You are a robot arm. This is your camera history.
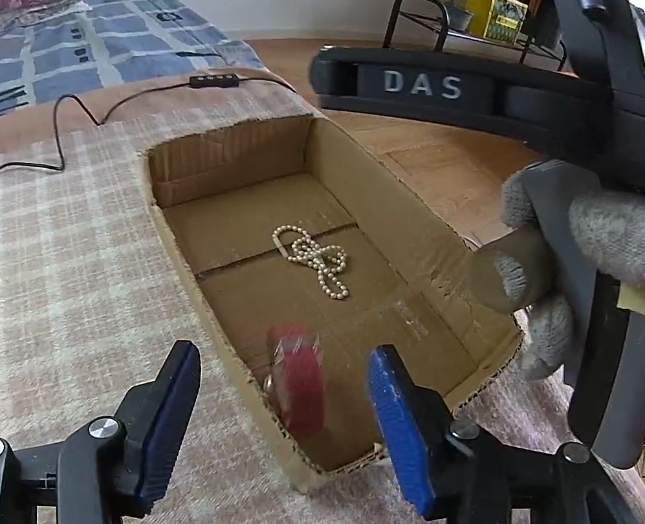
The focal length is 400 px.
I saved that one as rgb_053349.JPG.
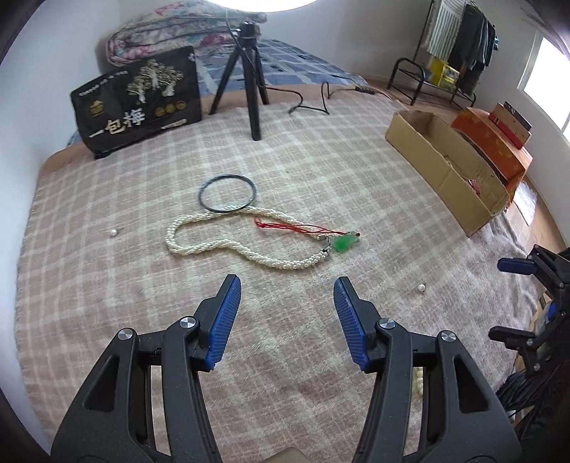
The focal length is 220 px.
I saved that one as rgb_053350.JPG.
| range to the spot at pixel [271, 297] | 7.7 inches |
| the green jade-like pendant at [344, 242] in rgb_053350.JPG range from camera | 9.2 inches |
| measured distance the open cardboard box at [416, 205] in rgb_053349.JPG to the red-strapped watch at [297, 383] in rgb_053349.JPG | 6.7 inches |
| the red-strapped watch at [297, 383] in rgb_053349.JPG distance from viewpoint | 7.2 inches |
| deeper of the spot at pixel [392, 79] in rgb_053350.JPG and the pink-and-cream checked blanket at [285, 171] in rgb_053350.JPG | the spot at pixel [392, 79] in rgb_053350.JPG |
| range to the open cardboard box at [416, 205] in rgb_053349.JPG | 11.6 inches |
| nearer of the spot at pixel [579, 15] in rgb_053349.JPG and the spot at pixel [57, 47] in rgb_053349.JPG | the spot at pixel [579, 15] in rgb_053349.JPG |
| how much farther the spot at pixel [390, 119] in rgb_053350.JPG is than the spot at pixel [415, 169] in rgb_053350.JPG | 4.2 inches |
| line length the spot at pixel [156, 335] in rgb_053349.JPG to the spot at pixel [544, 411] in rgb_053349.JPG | 11.6 inches |
